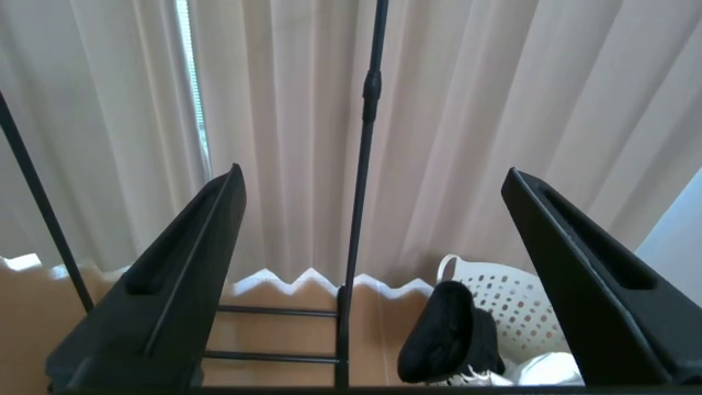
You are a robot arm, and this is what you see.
### Out of point 482,58 and point 416,165, which one is the farther away?
point 416,165

### is point 595,161 more distant from the lens than point 394,335
Yes or no?
no

### Let me know the depth of point 535,313.
104.8 cm

### What's the depth of point 89,105 in this frame?
91.0 cm

### I'd like the distance from the camera to point 623,121.
95.5 cm

